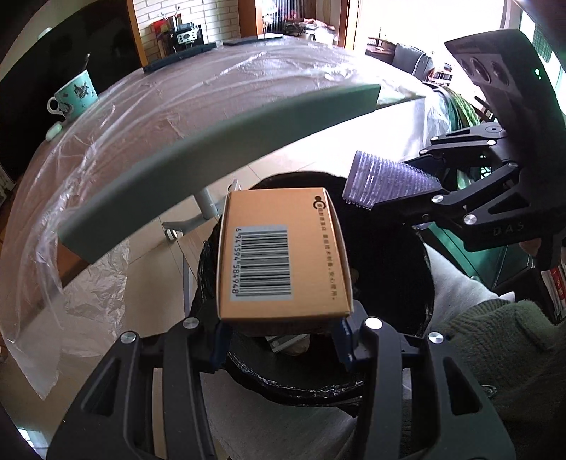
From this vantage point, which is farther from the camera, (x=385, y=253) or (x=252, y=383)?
(x=385, y=253)

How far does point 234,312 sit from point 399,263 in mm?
231

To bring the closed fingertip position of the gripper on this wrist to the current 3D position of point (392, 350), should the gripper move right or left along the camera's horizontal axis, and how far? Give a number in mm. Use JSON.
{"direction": "right", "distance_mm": 39}

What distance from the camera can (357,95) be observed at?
161 millimetres

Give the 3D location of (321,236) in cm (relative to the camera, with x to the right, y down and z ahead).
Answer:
(1.5, 0.2, 8.0)

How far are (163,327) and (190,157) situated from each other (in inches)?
35.49

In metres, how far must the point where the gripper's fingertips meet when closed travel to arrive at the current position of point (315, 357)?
0.185

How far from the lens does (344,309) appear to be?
6.6 centimetres

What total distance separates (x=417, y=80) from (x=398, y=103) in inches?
5.79

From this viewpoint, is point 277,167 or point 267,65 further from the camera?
point 277,167

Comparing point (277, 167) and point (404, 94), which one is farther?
point (277, 167)

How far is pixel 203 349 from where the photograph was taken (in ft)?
0.217

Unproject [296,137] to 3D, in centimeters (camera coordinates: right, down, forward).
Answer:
(1.2, -7.4, 15.9)

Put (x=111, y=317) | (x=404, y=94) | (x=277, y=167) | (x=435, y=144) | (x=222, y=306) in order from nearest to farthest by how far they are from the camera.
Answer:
1. (x=222, y=306)
2. (x=435, y=144)
3. (x=404, y=94)
4. (x=111, y=317)
5. (x=277, y=167)

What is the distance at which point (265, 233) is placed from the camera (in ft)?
0.265

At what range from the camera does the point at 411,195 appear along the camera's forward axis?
11.6cm

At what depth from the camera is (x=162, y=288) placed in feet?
2.787

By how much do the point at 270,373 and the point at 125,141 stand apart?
0.248 metres

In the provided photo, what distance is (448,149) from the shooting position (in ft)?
0.401

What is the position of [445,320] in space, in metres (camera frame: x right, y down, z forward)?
(0.200, 0.108, 0.191)

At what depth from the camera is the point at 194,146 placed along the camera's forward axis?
112 millimetres

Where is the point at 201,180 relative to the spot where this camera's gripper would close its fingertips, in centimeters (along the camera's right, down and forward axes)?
(-5.2, -6.7, 0.3)

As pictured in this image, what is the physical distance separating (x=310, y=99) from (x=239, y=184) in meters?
1.063

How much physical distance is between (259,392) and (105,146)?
0.265 metres

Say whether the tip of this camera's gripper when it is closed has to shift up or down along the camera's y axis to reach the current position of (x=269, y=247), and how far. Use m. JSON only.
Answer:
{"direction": "up", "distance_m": 0.029}

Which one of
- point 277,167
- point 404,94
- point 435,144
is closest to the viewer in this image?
point 435,144

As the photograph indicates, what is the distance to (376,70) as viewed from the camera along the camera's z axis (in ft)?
0.802
